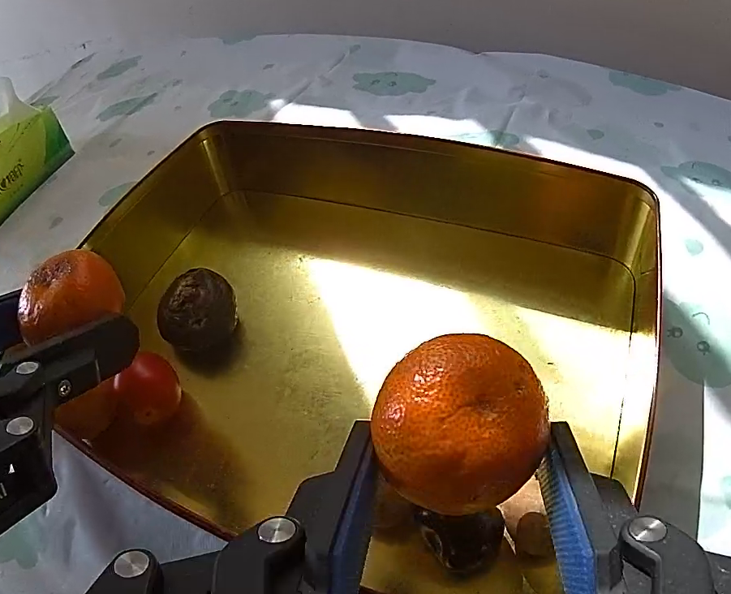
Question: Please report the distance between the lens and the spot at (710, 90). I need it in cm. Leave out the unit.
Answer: 39.7

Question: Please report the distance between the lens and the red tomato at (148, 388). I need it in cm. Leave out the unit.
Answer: 18.2

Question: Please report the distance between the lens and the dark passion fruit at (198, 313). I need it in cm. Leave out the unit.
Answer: 20.4

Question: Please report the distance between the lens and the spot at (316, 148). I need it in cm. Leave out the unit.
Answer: 24.7

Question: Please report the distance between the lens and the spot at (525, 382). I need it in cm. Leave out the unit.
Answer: 10.1

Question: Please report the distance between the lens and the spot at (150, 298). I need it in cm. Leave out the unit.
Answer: 24.5

